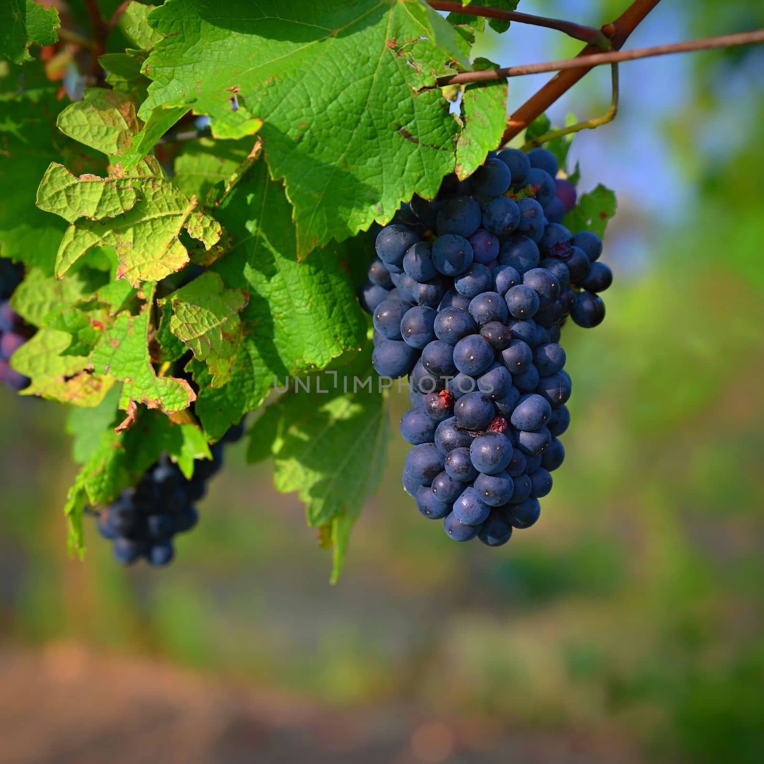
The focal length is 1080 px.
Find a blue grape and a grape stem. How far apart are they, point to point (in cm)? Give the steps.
Blue grape: pixel (393, 358), depth ≈ 37.9 cm
Grape stem: pixel (585, 122), depth ≈ 38.9 cm
Difference in the image plane ≈ 10.9 cm
Depth difference = 38.9 - 37.9 = 1.0 cm
Total distance = √(difference in the image plane² + depth difference²) = √(10.9² + 1.0²) = 10.9 cm
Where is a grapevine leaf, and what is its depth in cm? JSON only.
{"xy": [277, 301], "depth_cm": 38.2}
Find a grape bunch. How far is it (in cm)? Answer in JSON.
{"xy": [484, 338], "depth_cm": 36.4}
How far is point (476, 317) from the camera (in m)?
0.365
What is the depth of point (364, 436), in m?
0.469
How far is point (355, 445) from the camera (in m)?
0.468
